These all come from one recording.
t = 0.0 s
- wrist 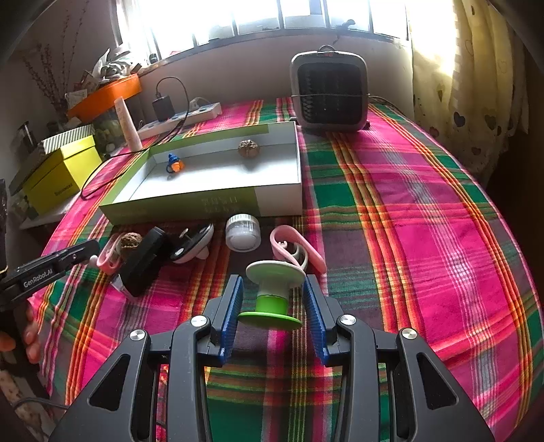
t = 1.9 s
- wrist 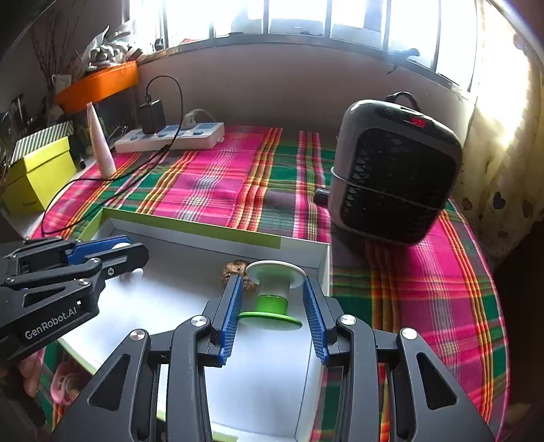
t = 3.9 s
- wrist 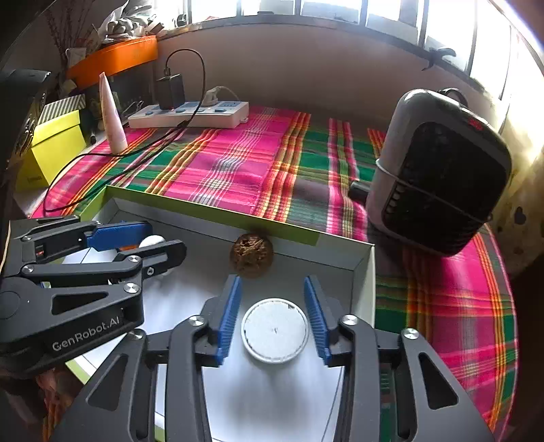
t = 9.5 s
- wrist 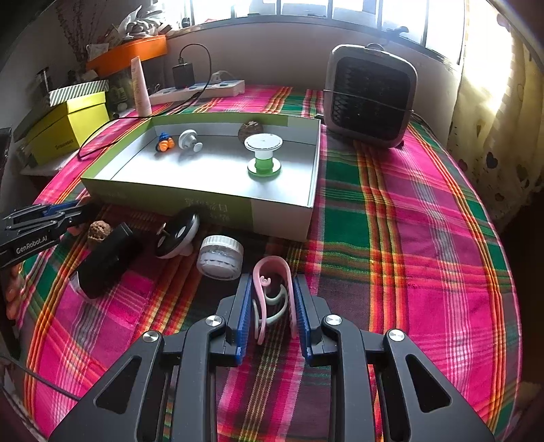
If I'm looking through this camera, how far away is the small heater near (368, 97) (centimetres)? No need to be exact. 20 centimeters or so.
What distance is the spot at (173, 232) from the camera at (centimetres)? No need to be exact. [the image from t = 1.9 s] 18 centimeters, roughly.
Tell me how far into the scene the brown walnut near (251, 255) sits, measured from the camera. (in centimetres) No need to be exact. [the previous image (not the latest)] Maybe 13 centimeters.
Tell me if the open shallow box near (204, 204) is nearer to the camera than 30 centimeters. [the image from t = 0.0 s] Yes.
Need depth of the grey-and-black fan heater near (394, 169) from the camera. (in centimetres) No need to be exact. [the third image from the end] Around 14 centimeters.
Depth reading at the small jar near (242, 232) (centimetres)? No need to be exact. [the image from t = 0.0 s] 15 centimeters, roughly.
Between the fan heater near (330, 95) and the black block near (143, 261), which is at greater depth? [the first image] That's the fan heater.
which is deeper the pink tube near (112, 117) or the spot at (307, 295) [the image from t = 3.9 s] The more distant is the pink tube near (112, 117).
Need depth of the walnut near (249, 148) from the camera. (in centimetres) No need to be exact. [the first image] Depth: 25 centimeters.
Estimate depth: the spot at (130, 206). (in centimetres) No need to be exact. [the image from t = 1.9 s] It's about 23 centimeters away.
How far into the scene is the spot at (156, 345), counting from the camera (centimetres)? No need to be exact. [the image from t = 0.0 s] About 6 centimeters from the camera.
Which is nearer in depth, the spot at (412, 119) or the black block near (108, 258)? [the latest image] The black block near (108, 258) is in front.
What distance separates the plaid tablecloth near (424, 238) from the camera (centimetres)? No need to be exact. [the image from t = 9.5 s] About 15 centimeters.
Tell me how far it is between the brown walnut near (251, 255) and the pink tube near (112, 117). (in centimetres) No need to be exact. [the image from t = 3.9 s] approx 31 centimeters
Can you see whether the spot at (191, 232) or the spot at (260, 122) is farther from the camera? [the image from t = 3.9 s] That's the spot at (260, 122).
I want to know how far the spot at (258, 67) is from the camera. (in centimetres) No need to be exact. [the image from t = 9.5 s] Depth: 47 centimeters.
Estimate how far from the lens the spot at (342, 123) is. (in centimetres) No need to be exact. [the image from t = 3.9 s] It's about 34 centimeters away.
